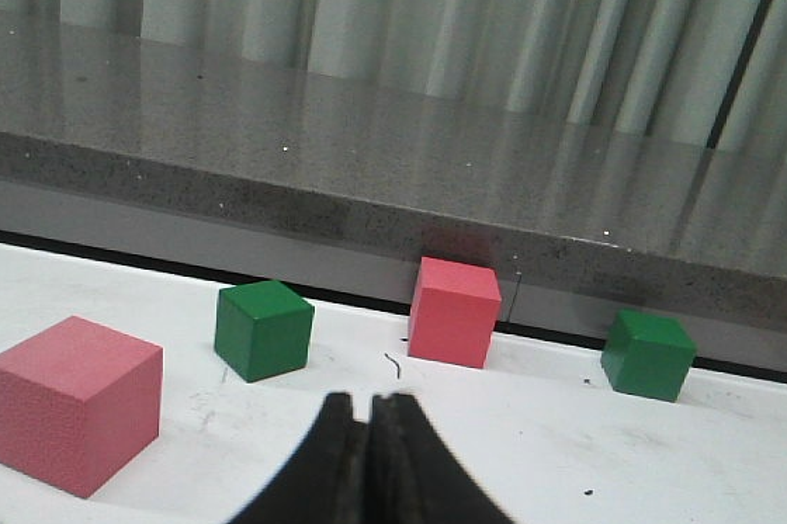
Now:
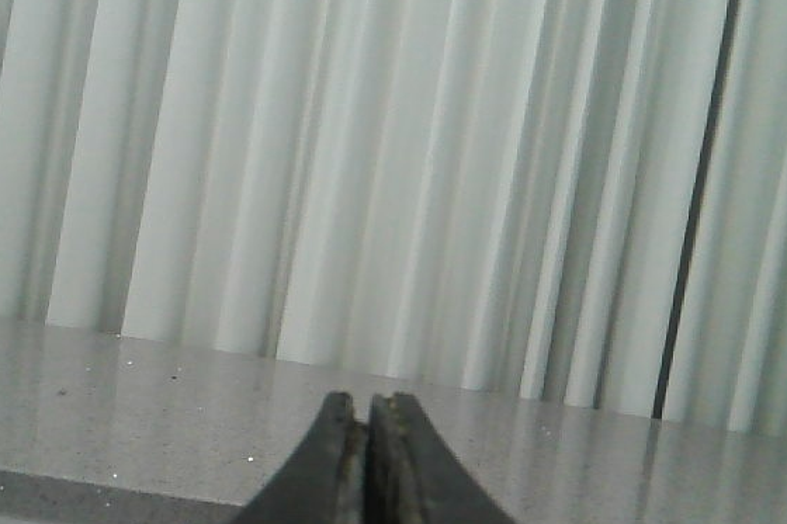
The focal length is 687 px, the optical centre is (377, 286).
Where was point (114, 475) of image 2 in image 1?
[144, 149]
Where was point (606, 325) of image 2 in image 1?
[673, 42]
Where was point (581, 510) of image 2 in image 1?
[629, 213]
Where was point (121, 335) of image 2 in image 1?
[140, 37]
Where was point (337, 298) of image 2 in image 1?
[375, 2]
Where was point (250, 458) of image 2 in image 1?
[285, 148]
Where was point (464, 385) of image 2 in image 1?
[509, 107]
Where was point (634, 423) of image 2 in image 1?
[686, 150]
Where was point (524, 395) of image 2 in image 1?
[572, 119]
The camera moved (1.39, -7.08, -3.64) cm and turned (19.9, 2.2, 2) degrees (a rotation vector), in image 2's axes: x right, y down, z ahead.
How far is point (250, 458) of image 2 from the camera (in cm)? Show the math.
In image 1: (285, 148)
Lens distortion: small
Corrected for the turn = (285, 148) rotated by (-19.9, -2.2, -2) degrees = (258, 393)
Shift in y = 393 - 458 = -65 px
Pixels from centre = 393 - 286 = 107 px
Depth = (focal length × move down - pixels from centre × move ahead) / shift = (687 × (-7.08) - 107 × (-3.64)) / (-65) = (-4863.96 - (-389.48)) / (-65) = -4474.48 / (-65) = 68.8 cm
